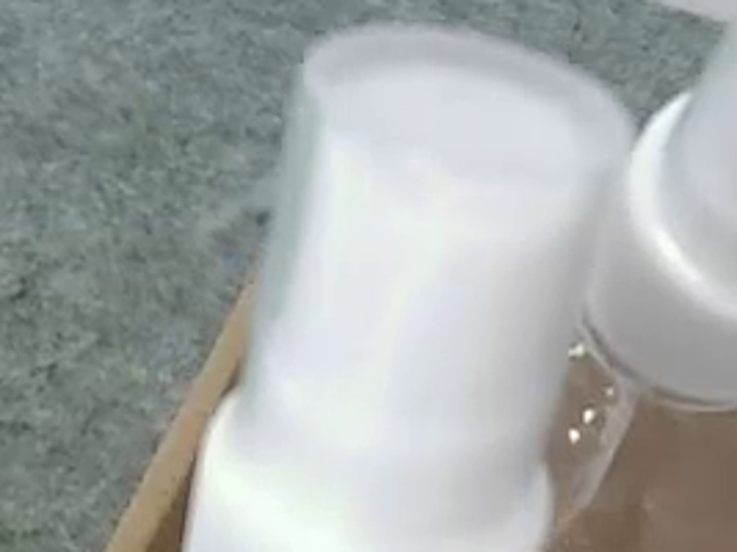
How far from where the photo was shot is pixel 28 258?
0.813 ft

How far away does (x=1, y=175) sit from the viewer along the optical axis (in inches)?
10.28

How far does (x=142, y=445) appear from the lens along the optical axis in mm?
224

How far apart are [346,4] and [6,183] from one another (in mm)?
95

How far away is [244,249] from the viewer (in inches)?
10.02

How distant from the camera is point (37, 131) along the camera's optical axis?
0.270 meters

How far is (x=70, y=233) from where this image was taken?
25.3 cm

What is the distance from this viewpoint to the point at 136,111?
276mm

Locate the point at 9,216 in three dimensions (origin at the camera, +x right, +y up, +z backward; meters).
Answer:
(-0.073, 0.012, -0.254)

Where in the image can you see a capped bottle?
(390,404)

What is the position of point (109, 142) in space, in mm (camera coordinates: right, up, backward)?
(-55, 28, -270)

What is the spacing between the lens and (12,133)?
26.8 cm
